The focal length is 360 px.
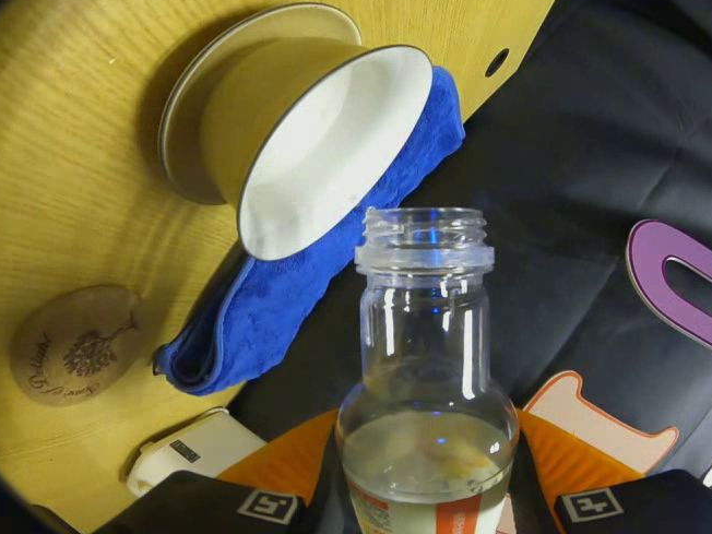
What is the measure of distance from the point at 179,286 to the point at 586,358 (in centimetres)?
59.0

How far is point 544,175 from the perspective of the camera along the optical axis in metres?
0.507

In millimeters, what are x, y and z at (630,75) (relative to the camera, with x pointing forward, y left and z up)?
(393, -474, 403)

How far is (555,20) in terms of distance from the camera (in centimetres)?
44.2

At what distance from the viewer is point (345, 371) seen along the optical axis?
53.3 centimetres

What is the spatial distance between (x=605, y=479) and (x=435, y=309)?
0.080m

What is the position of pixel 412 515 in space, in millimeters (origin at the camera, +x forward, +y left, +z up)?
(86, -12, -92)

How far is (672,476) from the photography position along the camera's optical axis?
1.88 inches

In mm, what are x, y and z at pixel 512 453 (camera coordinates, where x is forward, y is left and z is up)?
(91, -47, -71)

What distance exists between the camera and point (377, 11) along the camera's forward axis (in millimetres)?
179

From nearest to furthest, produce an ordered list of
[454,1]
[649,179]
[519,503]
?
1. [519,503]
2. [454,1]
3. [649,179]

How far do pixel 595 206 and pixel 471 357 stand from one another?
537 mm

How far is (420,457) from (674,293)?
24.04 inches

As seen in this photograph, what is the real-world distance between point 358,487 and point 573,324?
0.535 m

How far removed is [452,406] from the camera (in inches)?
3.78

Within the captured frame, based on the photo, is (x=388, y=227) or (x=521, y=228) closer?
(x=388, y=227)

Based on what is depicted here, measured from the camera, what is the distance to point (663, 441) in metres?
0.375

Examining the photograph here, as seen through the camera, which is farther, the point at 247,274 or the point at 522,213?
the point at 522,213

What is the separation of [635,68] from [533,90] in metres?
0.220

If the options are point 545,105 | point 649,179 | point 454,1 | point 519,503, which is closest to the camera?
point 519,503

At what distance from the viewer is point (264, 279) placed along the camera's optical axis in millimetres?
312

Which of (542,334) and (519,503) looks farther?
(542,334)

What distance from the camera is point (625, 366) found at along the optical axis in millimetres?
439
